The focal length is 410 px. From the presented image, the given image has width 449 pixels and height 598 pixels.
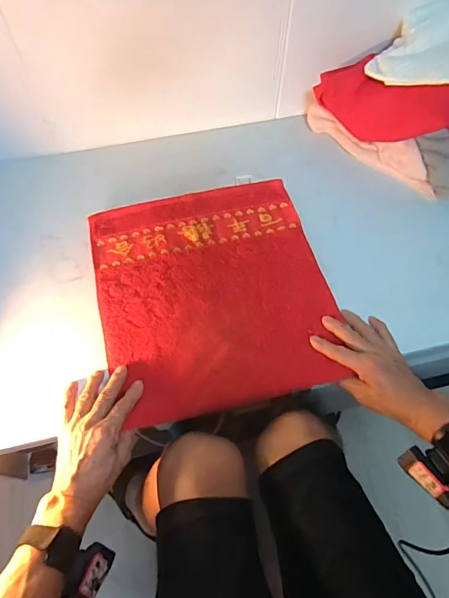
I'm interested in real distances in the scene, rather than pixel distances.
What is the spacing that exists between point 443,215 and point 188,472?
0.547 metres

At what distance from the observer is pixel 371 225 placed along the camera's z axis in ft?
2.185

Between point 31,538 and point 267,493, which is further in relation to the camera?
point 267,493

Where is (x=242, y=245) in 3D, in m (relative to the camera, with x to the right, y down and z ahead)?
(0.027, -0.083, 0.639)

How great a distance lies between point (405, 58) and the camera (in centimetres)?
61.9

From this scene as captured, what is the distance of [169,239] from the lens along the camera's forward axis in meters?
0.647

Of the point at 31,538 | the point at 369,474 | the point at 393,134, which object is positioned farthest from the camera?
the point at 369,474

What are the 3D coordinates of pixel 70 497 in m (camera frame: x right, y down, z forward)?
(-0.167, 0.215, 0.448)

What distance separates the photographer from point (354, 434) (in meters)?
0.934

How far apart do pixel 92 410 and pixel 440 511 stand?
0.772 m

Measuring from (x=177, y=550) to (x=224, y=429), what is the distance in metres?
0.317

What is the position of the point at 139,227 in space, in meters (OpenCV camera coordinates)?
(-0.135, -0.114, 0.658)

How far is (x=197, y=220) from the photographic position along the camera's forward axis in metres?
0.663

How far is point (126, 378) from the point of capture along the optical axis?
0.538 meters

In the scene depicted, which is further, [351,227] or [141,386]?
[351,227]

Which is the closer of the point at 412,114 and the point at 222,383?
the point at 222,383

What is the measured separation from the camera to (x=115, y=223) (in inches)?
25.93

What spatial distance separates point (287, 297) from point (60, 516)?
1.273 ft

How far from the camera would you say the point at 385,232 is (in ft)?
2.164

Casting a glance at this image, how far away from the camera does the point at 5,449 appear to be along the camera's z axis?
1.717 ft

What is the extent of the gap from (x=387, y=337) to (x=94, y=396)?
393 millimetres

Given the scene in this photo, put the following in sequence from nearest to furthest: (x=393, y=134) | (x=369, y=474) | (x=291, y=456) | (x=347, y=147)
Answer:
(x=291, y=456)
(x=393, y=134)
(x=347, y=147)
(x=369, y=474)

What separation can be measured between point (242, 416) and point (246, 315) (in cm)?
28.5
